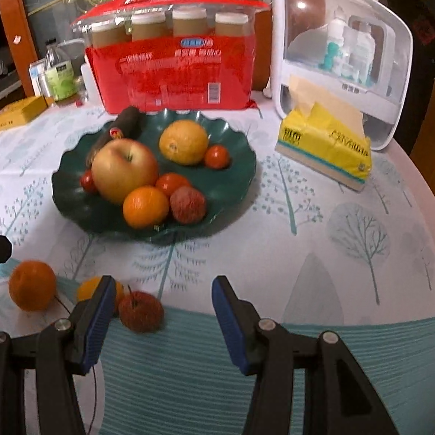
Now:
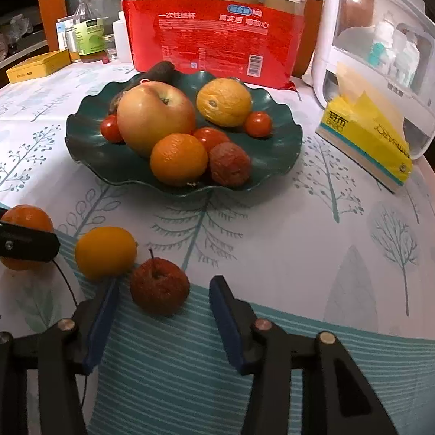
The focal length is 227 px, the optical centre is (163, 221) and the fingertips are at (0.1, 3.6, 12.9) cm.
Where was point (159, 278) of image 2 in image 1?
[138, 306]
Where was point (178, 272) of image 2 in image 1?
[152, 300]
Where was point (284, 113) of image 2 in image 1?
[239, 142]
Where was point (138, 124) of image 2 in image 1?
[109, 183]
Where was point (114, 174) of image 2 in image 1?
[96, 224]
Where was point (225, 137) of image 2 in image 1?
[184, 180]
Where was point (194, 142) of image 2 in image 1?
[155, 193]
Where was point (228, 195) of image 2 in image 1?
[191, 229]
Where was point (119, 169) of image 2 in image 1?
[100, 219]
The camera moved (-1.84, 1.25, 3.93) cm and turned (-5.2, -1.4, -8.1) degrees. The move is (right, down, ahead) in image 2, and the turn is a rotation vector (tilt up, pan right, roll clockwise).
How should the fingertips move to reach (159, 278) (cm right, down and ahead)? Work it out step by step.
Match in image 1: (138, 306)
Lens distortion: too large to triangulate
Estimated depth: about 10.9 cm
Right of the camera = (x - centre x) * depth / focal length = (159 - 163) * 10.9 / 227 = -0.2 cm
Down from the camera = (y - centre y) * depth / focal length = (278 - 221) * 10.9 / 227 = 2.7 cm
From the fingertips = (right, down, depth) - fingertips = (-0.2, 2.7, 10.9) - (0.1, 3.6, 12.9) = (-0.3, -0.9, -2.0) cm
Would closing now pinch that exact spot? maybe
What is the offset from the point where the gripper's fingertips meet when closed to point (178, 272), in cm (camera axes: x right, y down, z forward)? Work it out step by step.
Match in image 1: (152, 300)
Lens distortion: small
Corrected for the turn = (152, 300) rotated by (5.2, 1.4, 8.1) degrees = (148, 276)
Parallax in x = 148 - 178 = -30 px
Pixels from centre = 148 - 163 = -15 px
Depth = (focal length * move right - pixels from centre * move ahead) / parallax = (227 * (-1.84) - (-15) * 3.93) / (-30) = (-417.68 - (-58.95)) / (-30) = -358.73 / (-30) = 12.0 cm
Right of the camera = (x - centre x) * depth / focal length = (178 - 163) * 12.0 / 227 = 0.8 cm
Down from the camera = (y - centre y) * depth / focal length = (272 - 221) * 12.0 / 227 = 2.7 cm
From the fingertips = (right, down, depth) - fingertips = (0.8, 2.7, 12.0) - (0.1, 3.6, 12.9) = (0.7, -0.9, -0.9) cm
Would closing now pinch that exact spot? maybe
